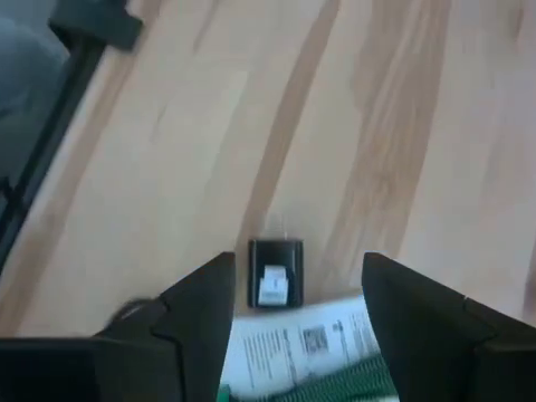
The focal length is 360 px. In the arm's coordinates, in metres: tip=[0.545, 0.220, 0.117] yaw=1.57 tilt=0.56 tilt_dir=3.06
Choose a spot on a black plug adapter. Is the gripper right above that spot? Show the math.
Black plug adapter: at (274, 275)
Going straight down, the gripper lands at: (276, 270)
Offset right in the picture ≈ -0.001 m
Offset up in the picture ≈ -0.003 m
Picture right, in the arm's axes = (cos(yaw), sin(yaw)) = (cos(1.57), sin(1.57)) = (0.001, 1.000)
Picture up, in the arm's axes = (-sin(yaw), cos(yaw)) = (-1.000, 0.001)
Move = offset right × picture right + offset up × picture up = -0.001 × (0.001, 1.000) + (-0.003) × (-1.000, 0.001) = (0.003, -0.001) m
New position = tip + move = (0.545, 0.220) + (0.003, -0.001) = (0.548, 0.219) m
Distance to move = √(0.003² + (-0.001)²) = 0.003 m
Lined up (within 0.02 m)? 0.003 < 0.02, so yes
